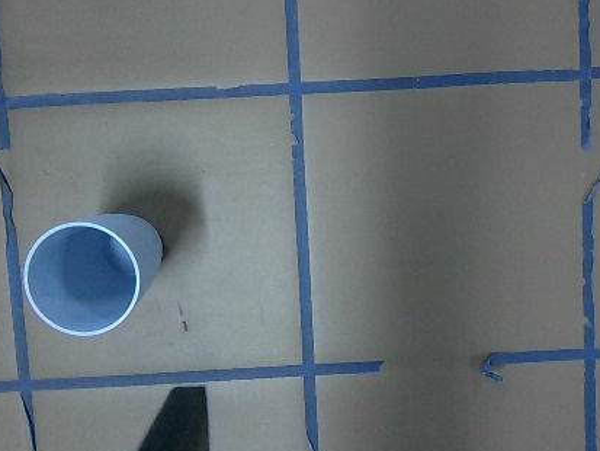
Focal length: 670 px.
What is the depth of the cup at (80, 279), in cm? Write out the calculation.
True size ≈ 9.6 cm
Endpoints: (50, 323), (126, 215)
Size in the image = √((126 - 50)² + (323 - 215)²) = 132 px
Distance from the camera = focal length · true size / size in the image = 670 · 9.6 / 132 = 48.7 cm
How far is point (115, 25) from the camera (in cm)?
54.7
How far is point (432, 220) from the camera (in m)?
0.567
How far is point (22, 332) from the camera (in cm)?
56.8
